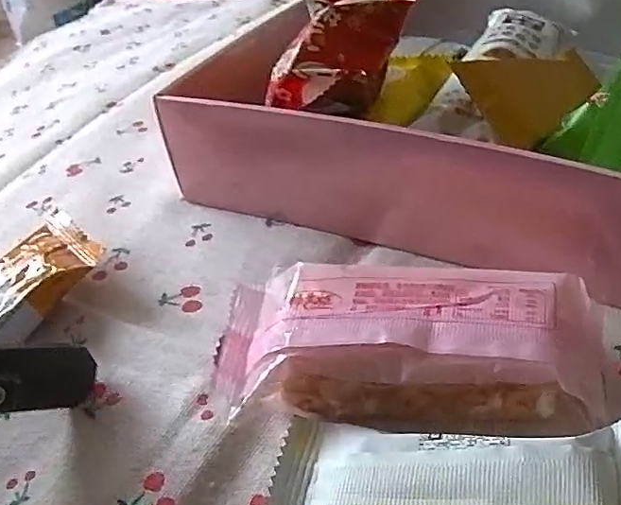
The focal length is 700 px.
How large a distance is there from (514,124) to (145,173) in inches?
6.24

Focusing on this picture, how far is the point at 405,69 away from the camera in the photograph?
0.281 meters

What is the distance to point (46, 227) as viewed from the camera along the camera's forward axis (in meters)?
0.255

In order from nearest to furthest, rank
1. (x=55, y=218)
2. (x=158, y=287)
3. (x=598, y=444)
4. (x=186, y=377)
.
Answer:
(x=598, y=444) < (x=186, y=377) < (x=158, y=287) < (x=55, y=218)

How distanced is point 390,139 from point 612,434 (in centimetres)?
10.5

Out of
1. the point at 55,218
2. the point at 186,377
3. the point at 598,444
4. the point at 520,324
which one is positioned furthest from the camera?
the point at 55,218

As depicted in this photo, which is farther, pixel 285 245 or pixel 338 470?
pixel 285 245

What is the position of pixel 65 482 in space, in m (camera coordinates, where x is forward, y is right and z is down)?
(0.175, -0.068, 0.058)

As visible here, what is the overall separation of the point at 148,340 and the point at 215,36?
27.6 cm

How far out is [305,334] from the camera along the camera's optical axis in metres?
0.172

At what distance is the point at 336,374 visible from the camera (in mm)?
166

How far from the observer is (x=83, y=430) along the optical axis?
18.9 centimetres

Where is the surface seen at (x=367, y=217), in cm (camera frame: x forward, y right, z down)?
(23.0, 1.8, -1.1)

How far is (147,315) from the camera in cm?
22.3

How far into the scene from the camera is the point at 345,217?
9.24 inches

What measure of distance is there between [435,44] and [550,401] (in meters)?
0.208

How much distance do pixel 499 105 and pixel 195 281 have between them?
11.5 centimetres

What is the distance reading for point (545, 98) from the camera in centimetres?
23.6

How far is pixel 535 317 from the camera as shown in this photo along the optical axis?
0.532ft

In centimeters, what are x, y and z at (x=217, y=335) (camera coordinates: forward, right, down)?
(21.0, -2.8, 2.4)

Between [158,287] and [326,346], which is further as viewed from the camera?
[158,287]

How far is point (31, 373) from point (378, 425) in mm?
92

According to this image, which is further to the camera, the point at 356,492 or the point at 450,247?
the point at 450,247
